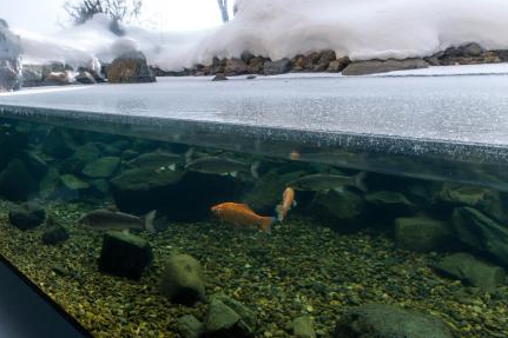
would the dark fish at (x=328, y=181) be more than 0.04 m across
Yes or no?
yes

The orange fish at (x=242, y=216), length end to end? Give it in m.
about 0.36 m

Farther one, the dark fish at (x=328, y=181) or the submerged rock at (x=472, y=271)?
the dark fish

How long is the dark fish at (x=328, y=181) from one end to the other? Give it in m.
about 0.42 m

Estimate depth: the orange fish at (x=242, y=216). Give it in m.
about 2.47 m

